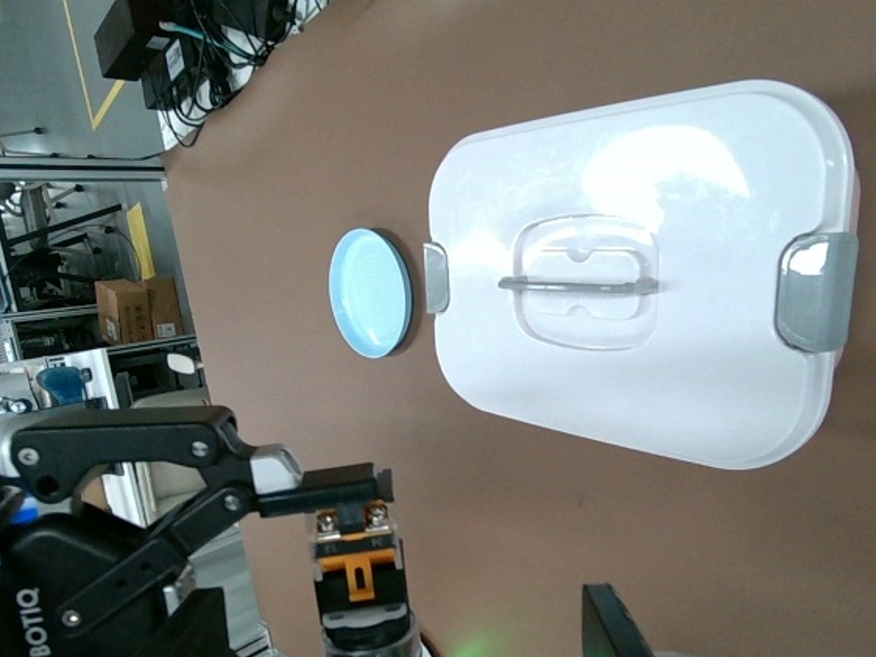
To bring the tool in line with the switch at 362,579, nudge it left.
